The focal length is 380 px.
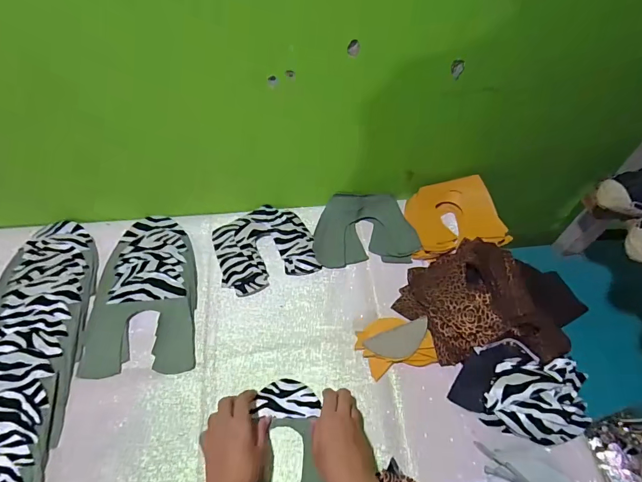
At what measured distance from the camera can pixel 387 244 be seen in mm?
669

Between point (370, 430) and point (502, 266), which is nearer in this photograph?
point (370, 430)

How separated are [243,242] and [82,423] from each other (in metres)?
0.336

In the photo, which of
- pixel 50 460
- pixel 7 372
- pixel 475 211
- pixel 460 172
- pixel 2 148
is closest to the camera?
pixel 50 460

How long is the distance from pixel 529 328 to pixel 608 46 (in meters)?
0.423

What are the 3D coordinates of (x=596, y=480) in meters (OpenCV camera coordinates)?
(0.340, 0.295, 0.453)

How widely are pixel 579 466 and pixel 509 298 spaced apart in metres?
0.224

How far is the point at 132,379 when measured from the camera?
0.545 metres

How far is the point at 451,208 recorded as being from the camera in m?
0.680

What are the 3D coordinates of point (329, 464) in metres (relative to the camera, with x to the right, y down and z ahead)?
(0.010, 0.247, 0.418)

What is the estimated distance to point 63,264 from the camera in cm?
64.6

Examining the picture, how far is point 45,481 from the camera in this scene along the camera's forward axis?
1.553ft

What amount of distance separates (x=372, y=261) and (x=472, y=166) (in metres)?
0.283

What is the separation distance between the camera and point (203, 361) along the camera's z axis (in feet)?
1.844

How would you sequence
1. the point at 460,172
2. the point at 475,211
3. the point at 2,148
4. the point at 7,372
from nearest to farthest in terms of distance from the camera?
the point at 7,372 → the point at 475,211 → the point at 460,172 → the point at 2,148

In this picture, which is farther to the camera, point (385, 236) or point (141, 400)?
point (385, 236)

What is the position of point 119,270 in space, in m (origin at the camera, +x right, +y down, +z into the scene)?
(-0.331, 0.049, 0.638)

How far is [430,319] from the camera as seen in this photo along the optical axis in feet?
1.886

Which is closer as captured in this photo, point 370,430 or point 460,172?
point 370,430

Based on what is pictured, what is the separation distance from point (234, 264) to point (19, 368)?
32.2cm

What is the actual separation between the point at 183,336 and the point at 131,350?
76mm

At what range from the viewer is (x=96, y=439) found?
499mm

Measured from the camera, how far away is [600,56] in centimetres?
54.7
